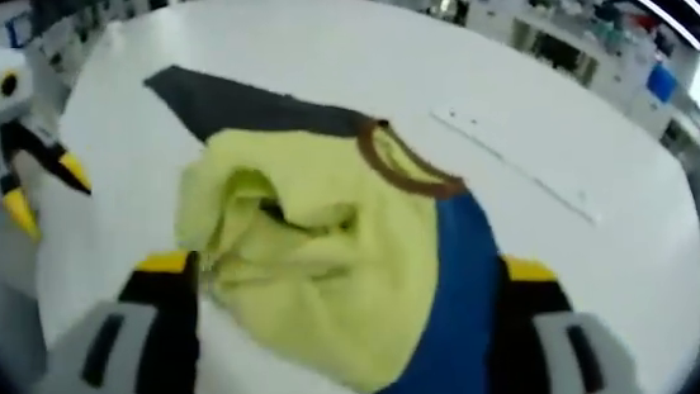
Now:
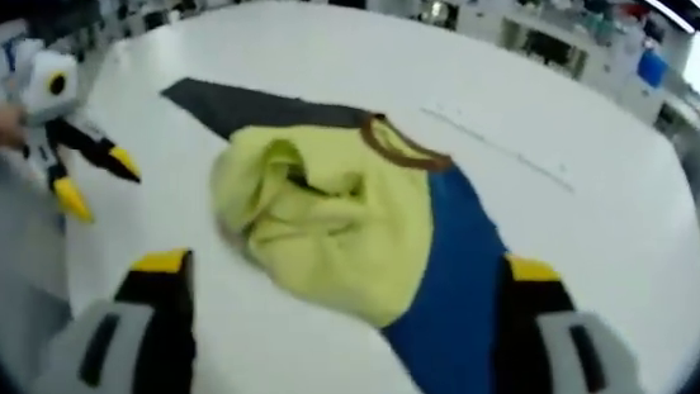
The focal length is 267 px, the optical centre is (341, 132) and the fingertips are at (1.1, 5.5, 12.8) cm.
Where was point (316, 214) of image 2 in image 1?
[293, 258]
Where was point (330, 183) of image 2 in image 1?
[314, 217]
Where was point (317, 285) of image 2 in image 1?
[294, 342]
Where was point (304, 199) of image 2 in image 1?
[280, 238]
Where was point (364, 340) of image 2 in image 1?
out of view
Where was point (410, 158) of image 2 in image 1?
[415, 181]
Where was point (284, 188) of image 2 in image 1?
[255, 222]
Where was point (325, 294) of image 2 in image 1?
[303, 353]
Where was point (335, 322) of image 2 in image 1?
[314, 382]
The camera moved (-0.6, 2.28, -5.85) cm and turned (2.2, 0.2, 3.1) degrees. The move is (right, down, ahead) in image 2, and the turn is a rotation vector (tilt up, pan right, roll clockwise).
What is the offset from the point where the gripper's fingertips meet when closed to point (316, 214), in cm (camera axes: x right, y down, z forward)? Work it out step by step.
Same point in image 1: (293, 258)
Lens distortion: too large to triangulate
Estimated depth ≈ 21.9 cm
Right of the camera ≈ -2.1 cm
Down from the camera ≈ 7.1 cm
From the fingertips = (right, down, depth) - fingertips = (-2.1, 7.1, 21.9) - (1.1, 5.5, 12.8) = (-3.2, 1.6, 9.1) cm
Is that point where the fingertips would close? no
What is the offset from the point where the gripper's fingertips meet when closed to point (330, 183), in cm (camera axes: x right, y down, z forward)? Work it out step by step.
Same point in image 1: (314, 217)
Lens distortion: small
With the camera's turn undone = (314, 217) rotated by (-2.2, -0.2, -3.1) degrees = (318, 230)
Disparity in y = 230 - 183 = 47 px
Pixels from centre = 230 - 132 = 98 px
Depth = (focal length · move down - pixels from centre · move ahead) / disparity = (267 · 2.28 - 98 · (-5.85)) / 47 = (608.76 - (-573.3)) / 47 = 1182.06 / 47 = 25.2 cm
Right of the camera = (x - centre x) · depth / focal length = (330 - 341) · 25.2 / 267 = -1.0 cm
Down from the camera = (y - centre y) · depth / focal length = (183 - 132) · 25.2 / 267 = 4.8 cm
From the fingertips = (right, down, depth) - fingertips = (-1.0, 4.8, 25.2) - (1.1, 5.5, 12.8) = (-2.1, -0.7, 12.4) cm
Is that point where the fingertips would close? no
